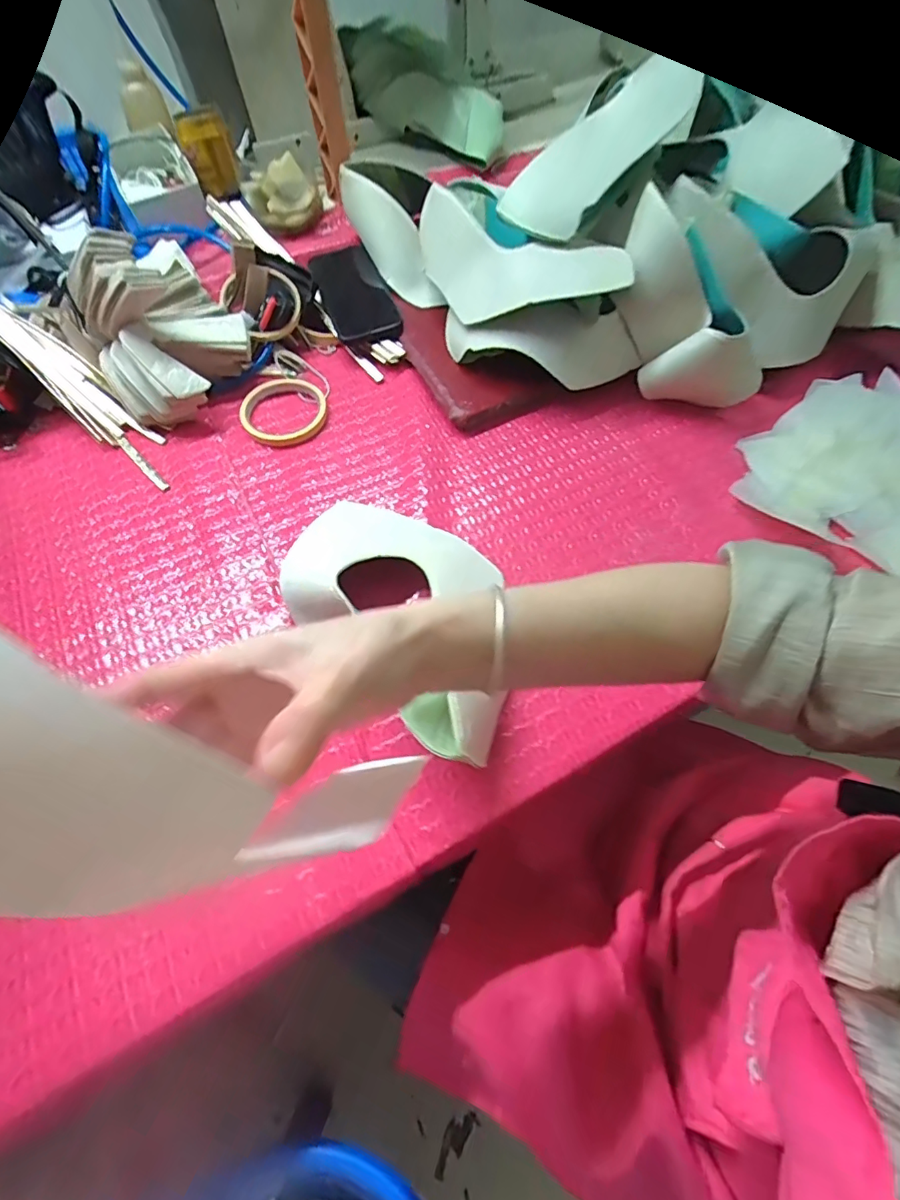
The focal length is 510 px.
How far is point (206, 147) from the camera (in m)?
0.61
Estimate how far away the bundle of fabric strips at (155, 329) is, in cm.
51.6
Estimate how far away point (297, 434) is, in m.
0.53
